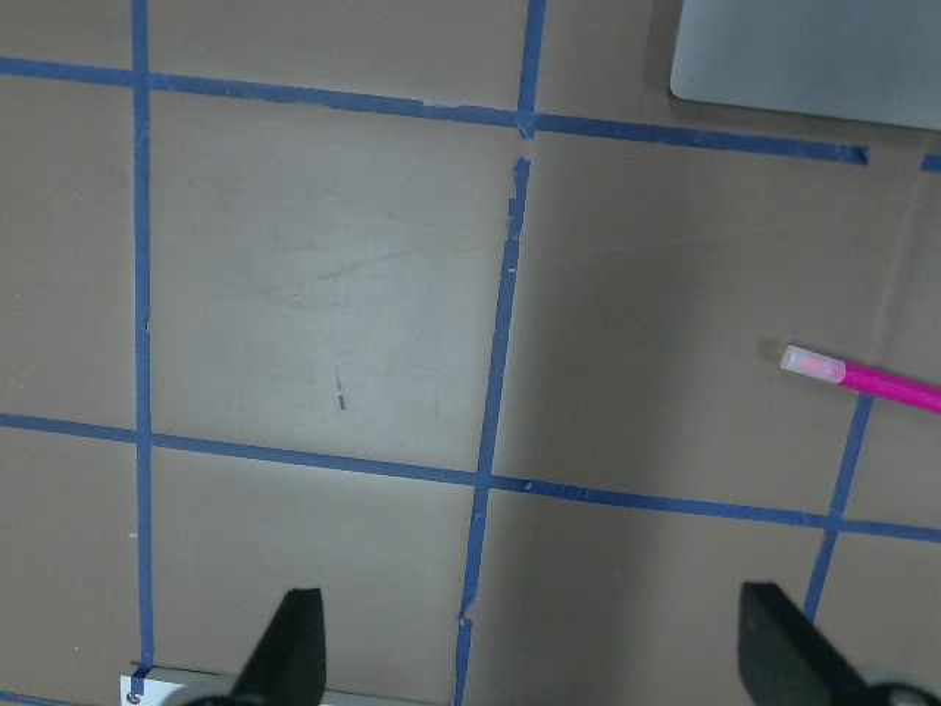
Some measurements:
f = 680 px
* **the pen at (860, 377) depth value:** 426 mm
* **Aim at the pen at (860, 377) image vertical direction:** Up
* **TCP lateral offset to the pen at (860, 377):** Right: 230 mm
